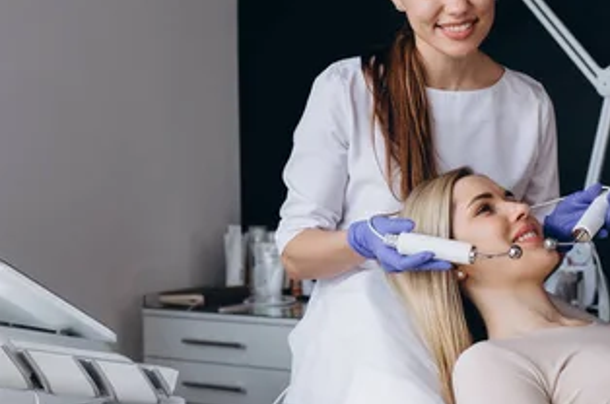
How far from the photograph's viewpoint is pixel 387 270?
1507 mm

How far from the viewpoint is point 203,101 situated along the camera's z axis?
323 centimetres

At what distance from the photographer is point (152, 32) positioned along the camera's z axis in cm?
306

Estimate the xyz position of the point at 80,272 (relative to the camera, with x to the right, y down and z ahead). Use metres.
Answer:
(-0.56, 0.18, 2.86)

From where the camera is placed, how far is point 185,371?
9.47 ft

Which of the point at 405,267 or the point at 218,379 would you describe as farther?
the point at 218,379

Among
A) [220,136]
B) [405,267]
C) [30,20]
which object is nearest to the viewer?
[405,267]

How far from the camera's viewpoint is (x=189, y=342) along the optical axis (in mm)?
2877

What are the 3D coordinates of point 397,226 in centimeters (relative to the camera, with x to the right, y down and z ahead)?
(12, 3, 148)

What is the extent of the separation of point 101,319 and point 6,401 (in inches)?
55.1

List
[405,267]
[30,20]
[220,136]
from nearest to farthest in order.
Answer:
[405,267]
[30,20]
[220,136]

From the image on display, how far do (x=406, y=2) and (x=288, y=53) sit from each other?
1589 mm

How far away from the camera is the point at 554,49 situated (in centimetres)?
277

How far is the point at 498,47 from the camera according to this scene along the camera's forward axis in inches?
113

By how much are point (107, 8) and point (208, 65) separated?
0.41m

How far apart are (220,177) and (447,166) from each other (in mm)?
1601

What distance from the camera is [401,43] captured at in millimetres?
1780

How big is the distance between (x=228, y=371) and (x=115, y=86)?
2.62 feet

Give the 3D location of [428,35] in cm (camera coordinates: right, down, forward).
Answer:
(19, -25, 168)

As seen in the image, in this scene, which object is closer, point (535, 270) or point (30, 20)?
point (535, 270)

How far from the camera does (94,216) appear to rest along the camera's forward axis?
290 cm

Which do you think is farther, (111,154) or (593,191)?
(111,154)

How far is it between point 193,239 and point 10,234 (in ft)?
2.10
